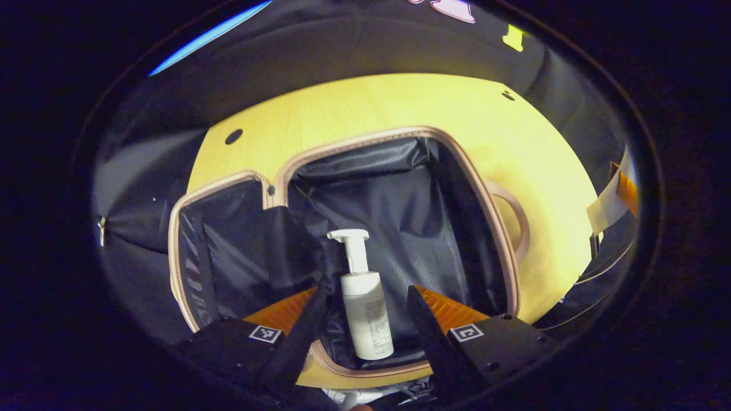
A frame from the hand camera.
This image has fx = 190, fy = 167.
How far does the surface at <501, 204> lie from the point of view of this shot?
10.3 in

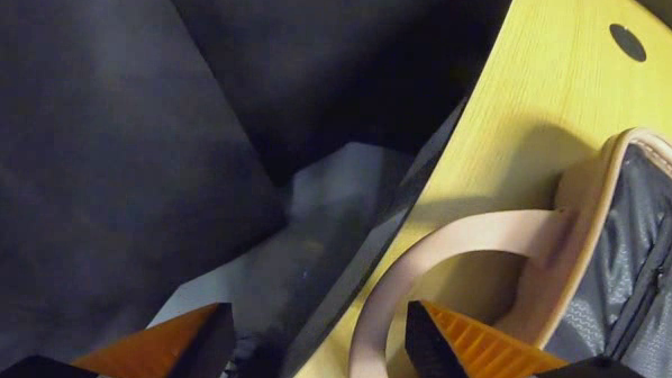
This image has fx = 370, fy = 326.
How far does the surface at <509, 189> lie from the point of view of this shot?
9.1 in

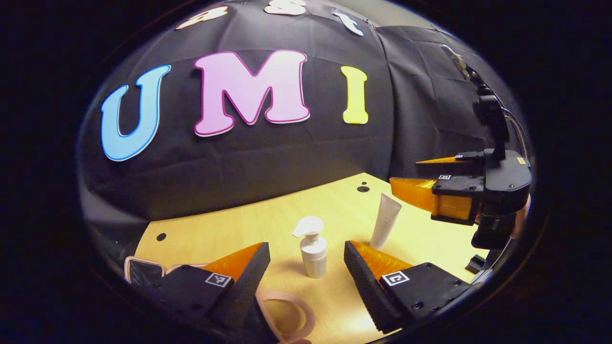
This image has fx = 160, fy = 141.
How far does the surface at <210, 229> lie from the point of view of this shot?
16.8 in

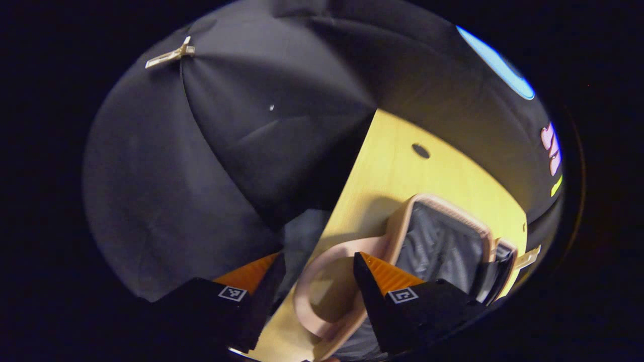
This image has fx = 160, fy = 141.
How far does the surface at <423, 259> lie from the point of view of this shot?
6.3 in

